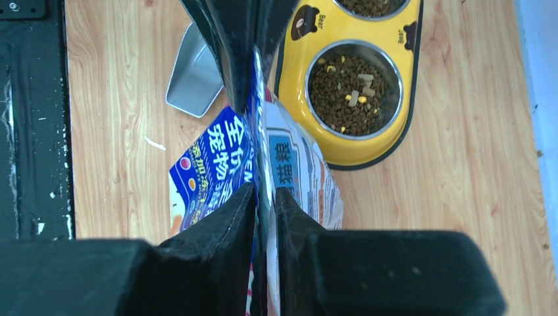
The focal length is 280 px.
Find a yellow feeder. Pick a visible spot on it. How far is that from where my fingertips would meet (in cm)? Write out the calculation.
Where the fingertips would meet: pixel (264, 190), depth ≈ 14.9 cm
Yellow feeder: pixel (330, 32), depth ≈ 38.5 cm
Ahead = object depth - fingertip depth = 38.5 - 14.9 = 23.6 cm
Right of the fingertips ≈ 8.0 cm
Down from the fingertips ≈ -18.7 cm
Straight-line distance = sqrt(ahead^2 + right^2 + down^2) = sqrt(23.6^2 + 8.0^2 + (-18.7)^2) = 31.2 cm
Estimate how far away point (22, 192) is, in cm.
37.1
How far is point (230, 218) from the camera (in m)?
0.097
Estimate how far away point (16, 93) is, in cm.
37.8
